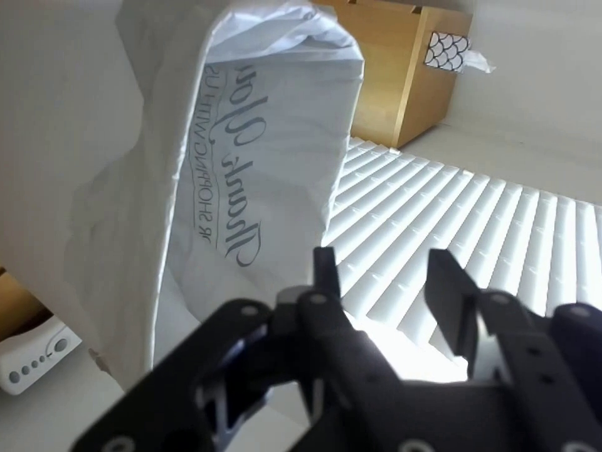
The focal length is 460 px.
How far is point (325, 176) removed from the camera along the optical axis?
1.338ft

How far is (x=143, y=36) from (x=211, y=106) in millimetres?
199

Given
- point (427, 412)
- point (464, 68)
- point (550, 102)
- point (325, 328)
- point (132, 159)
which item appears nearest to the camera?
point (427, 412)

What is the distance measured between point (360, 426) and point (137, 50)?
22.1cm

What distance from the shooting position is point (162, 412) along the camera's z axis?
0.08 meters

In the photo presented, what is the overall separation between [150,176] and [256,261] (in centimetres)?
22.9

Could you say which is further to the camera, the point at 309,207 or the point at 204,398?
the point at 309,207

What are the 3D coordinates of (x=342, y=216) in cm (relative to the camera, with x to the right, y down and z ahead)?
(8.1, -1.8, 90.4)

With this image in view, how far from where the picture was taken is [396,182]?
1.13 m

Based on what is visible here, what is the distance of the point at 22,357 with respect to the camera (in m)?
0.47

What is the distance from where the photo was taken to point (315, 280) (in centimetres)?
14.2

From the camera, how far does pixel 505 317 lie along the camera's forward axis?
118 millimetres

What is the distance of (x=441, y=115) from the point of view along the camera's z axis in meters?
2.14

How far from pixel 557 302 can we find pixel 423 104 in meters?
1.21

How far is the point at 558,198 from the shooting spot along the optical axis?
1183 millimetres

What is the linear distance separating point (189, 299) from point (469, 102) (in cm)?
202.3

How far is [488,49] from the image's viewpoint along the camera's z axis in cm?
200.1

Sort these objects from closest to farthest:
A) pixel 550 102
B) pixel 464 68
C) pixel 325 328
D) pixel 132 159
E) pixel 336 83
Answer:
1. pixel 325 328
2. pixel 132 159
3. pixel 336 83
4. pixel 464 68
5. pixel 550 102

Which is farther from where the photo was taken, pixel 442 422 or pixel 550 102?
pixel 550 102

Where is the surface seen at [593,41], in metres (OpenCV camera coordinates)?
(1.119, -0.707, 1.775)

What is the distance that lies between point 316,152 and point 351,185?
678 mm

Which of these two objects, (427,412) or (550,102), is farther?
(550,102)

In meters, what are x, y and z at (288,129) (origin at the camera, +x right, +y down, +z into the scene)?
(-0.011, -0.086, 0.409)
